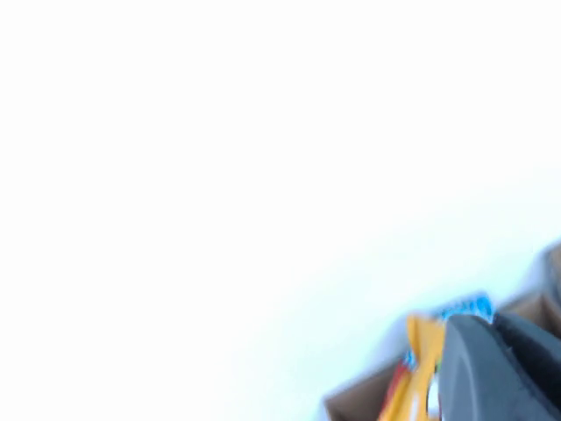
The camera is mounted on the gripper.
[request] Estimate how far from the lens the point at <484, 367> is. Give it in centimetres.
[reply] approximately 9.0 cm
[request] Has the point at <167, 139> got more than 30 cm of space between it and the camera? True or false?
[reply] true
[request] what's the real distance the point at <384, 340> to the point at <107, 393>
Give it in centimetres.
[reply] approximately 32.0 cm
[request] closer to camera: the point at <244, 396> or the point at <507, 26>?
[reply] the point at <507, 26>
